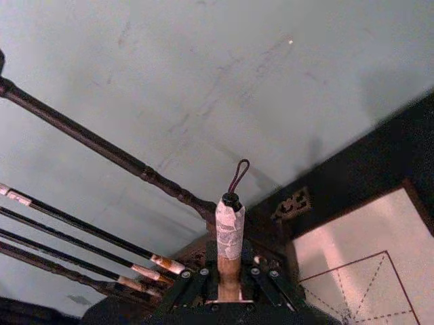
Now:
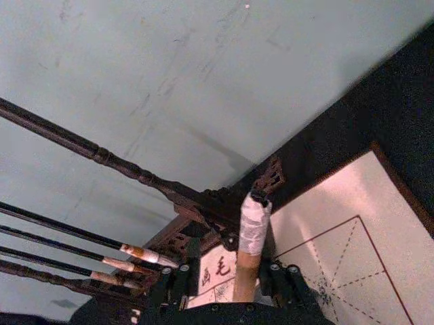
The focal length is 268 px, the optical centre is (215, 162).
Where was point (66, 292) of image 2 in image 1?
[85, 290]
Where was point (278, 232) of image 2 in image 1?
[301, 257]
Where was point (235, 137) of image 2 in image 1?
[265, 159]
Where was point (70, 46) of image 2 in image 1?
[123, 67]
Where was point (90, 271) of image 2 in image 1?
[118, 276]
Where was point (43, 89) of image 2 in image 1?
[92, 103]
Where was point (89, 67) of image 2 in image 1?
[137, 86]
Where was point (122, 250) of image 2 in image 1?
[152, 260]
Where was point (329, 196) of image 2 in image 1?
[356, 227]
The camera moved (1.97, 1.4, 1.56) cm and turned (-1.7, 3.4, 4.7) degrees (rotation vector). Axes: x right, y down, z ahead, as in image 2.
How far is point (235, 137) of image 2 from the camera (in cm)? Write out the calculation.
In image 1: (265, 159)
Lens distortion: small
Corrected for the turn = (265, 159) rotated by (1.7, -3.4, -4.7) degrees = (248, 148)
Shift in x = 248 − 235 = 13 px
Pixels from centre = 248 − 215 = 33 px
Depth = (focal length × move right − pixels from centre × move ahead) ÷ shift = (268 × 1.97 − 33 × 1.56) ÷ 13 = (527.96 − 51.48) ÷ 13 = 476.48 ÷ 13 = 36.7 cm
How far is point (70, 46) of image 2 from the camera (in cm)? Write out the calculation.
In image 1: (123, 67)
Lens distortion: small
Corrected for the turn = (123, 67) rotated by (1.7, -3.4, -4.7) degrees = (96, 64)
Shift in x = 96 − 70 = 26 px
Pixels from centre = 96 − 215 = -119 px
Depth = (focal length × move right − pixels from centre × move ahead) ÷ shift = (268 × 1.97 − (-119) × 1.56) ÷ 26 = (527.96 − (-185.64)) ÷ 26 = 713.6 ÷ 26 = 27.4 cm
